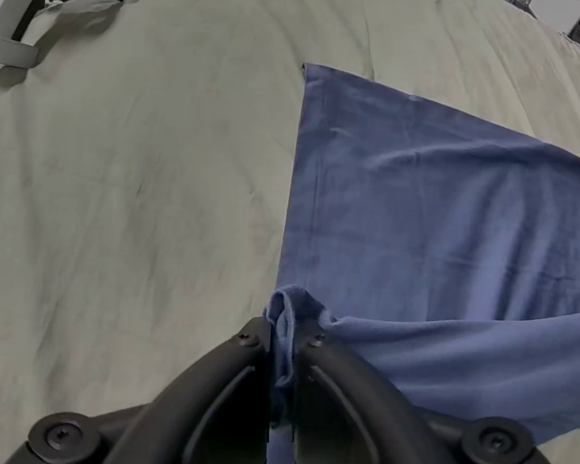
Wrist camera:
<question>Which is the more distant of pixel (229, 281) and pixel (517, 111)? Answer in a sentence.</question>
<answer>Of pixel (229, 281) and pixel (517, 111), the one sitting further away is pixel (517, 111).</answer>
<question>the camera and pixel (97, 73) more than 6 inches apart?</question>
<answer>yes</answer>
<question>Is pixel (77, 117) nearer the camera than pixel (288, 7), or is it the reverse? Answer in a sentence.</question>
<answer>Measured from the camera, the closer of pixel (77, 117) and pixel (288, 7) is pixel (77, 117).</answer>
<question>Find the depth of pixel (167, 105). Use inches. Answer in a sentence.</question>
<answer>The depth of pixel (167, 105) is 8 inches.</answer>
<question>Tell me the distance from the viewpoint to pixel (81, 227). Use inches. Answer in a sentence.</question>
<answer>From the lens, pixel (81, 227) is about 7 inches away.</answer>
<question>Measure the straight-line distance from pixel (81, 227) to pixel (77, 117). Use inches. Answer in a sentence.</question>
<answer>The vector from pixel (81, 227) to pixel (77, 117) has a length of 4 inches.</answer>
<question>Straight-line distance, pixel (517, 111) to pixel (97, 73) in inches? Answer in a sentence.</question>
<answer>Pixel (517, 111) and pixel (97, 73) are 18 inches apart.</answer>
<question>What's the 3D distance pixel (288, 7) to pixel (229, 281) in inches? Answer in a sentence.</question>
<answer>Between pixel (288, 7) and pixel (229, 281), the distance is 12 inches.</answer>
